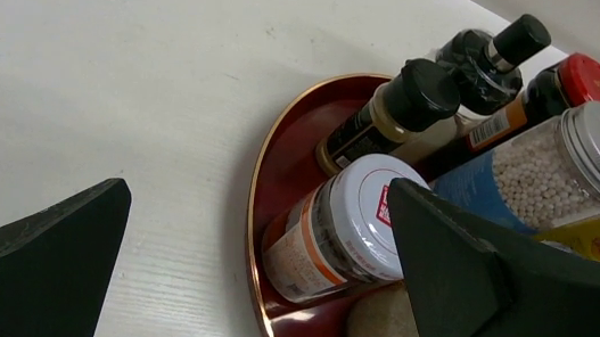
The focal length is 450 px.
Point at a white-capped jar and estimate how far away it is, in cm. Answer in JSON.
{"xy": [353, 224], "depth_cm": 19.8}
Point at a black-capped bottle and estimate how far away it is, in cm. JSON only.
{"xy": [416, 93], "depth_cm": 25.1}
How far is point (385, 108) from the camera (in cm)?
27.0
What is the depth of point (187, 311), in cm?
24.4
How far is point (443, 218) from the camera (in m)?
0.103
